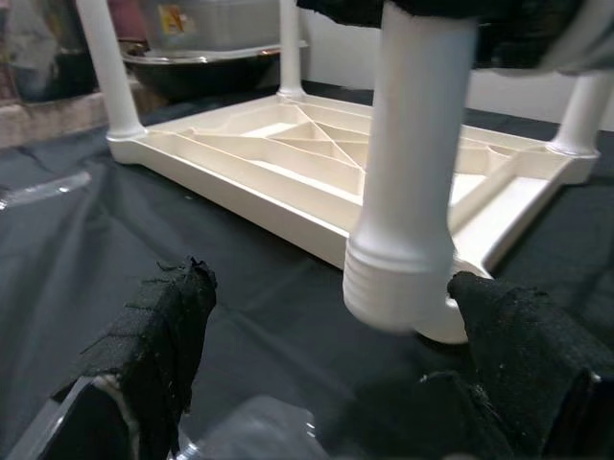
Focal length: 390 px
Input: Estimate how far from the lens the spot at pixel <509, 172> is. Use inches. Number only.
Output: 18.4
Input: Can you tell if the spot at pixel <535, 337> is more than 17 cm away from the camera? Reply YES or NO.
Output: NO.
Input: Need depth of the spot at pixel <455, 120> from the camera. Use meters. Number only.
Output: 0.138
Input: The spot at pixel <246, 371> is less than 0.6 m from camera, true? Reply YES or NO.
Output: YES.
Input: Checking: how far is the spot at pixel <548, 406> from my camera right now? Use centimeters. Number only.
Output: 6.6
